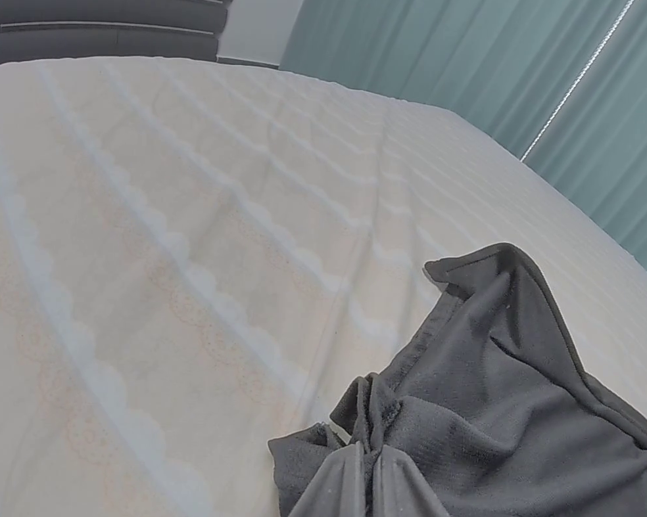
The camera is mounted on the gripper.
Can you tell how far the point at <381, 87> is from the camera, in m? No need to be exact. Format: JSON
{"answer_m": 1.73}
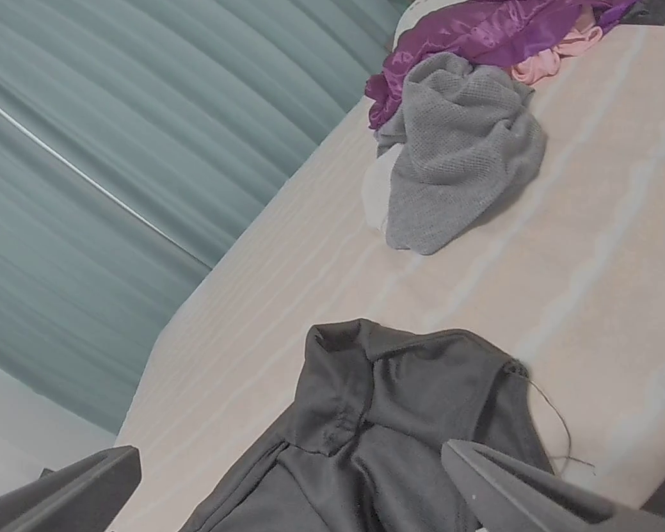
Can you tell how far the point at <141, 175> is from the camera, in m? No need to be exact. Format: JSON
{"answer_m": 1.34}
